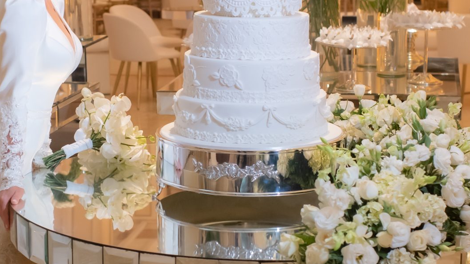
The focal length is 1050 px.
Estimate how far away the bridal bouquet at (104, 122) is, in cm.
335.5
